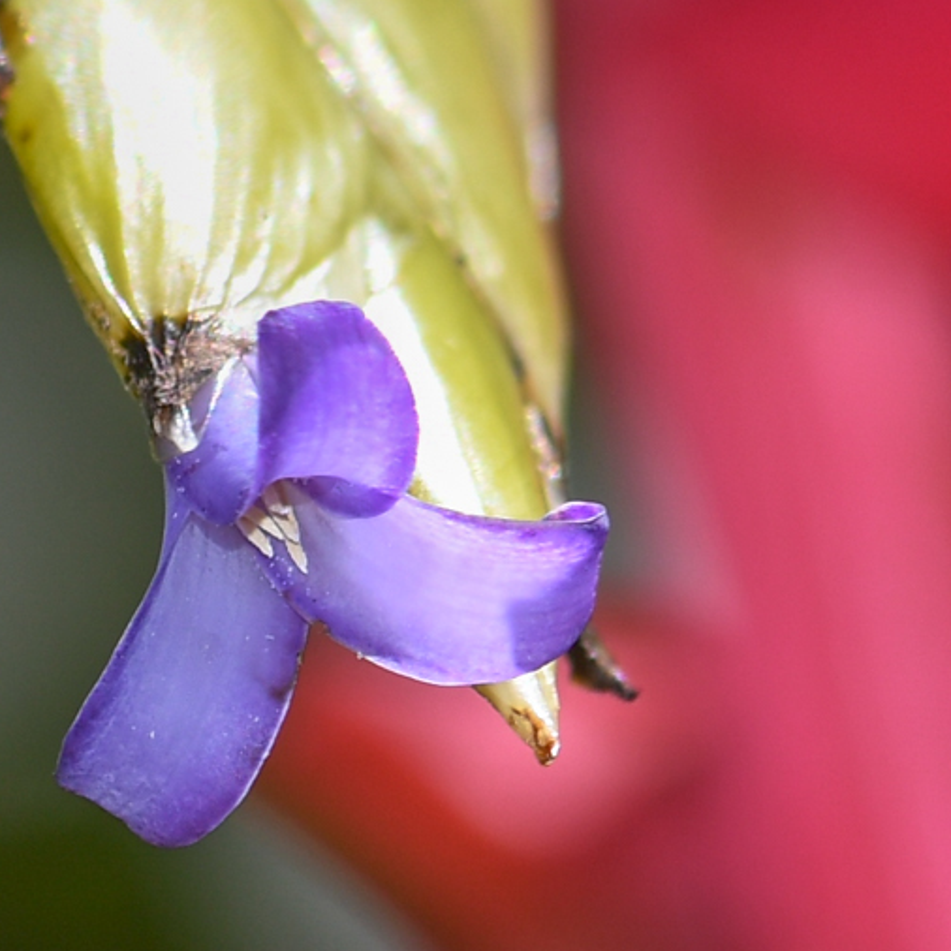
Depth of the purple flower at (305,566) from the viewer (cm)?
14.7 cm

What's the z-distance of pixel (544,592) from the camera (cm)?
14.3 cm

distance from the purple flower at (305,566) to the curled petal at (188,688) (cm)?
0.7 cm

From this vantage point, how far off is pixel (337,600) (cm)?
14.6 cm

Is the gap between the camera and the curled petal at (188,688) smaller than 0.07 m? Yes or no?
no

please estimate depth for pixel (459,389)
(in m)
0.147 m

